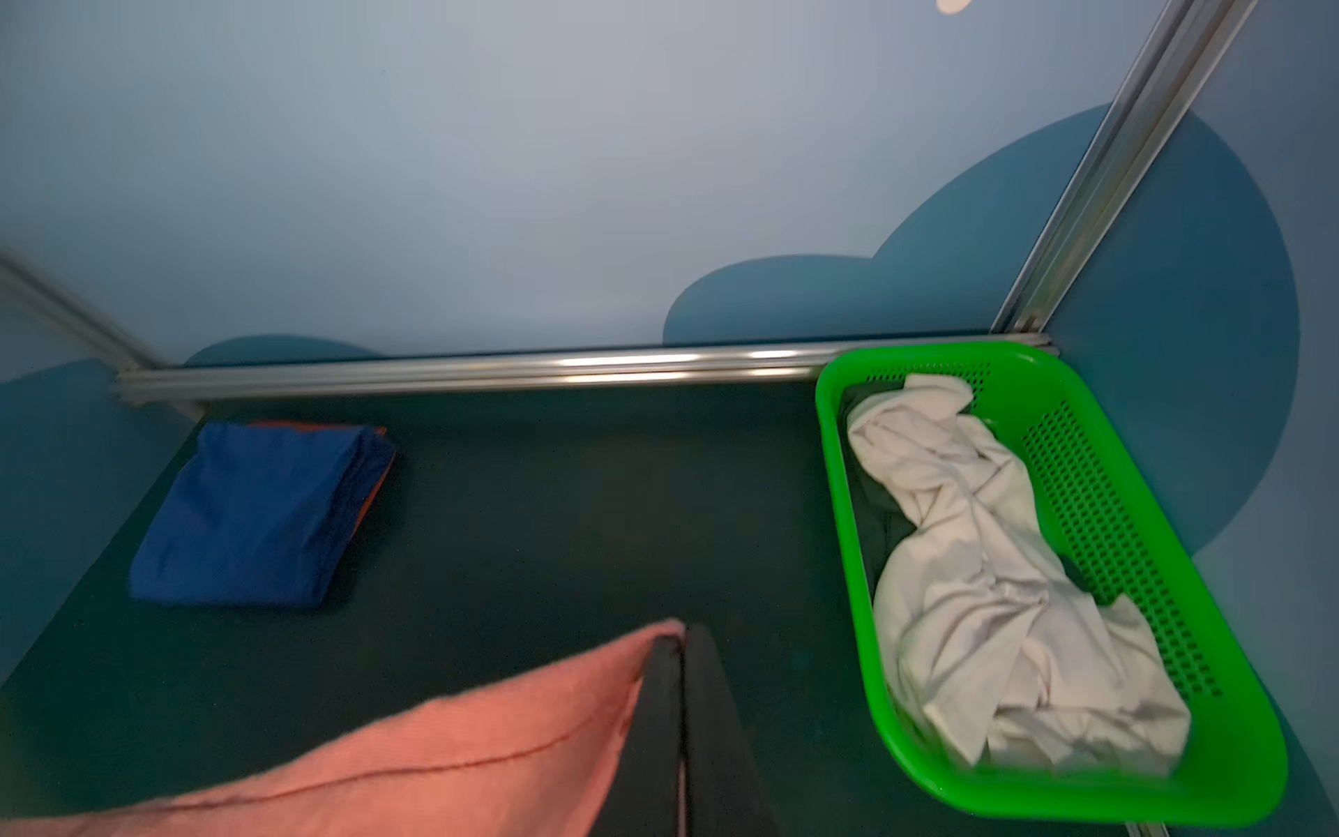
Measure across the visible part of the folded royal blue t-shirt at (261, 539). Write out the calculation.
Physical size ≈ 23.0 cm
Opposite edges: (259, 605), (265, 423)
Size in the image = √((265 − 259)² + (605 − 423)²) = 182 px
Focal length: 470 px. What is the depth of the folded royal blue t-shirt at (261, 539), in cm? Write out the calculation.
Distance = focal length × physical size ÷ size in the image = 470 × 23.0 ÷ 182 = 59.4 cm
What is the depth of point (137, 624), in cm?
55.7
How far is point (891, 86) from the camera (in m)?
0.362
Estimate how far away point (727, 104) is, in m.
0.379
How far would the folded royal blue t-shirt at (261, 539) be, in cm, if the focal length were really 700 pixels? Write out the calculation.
Distance = focal length × physical size ÷ size in the image = 700 × 23.0 ÷ 182 = 88.5 cm
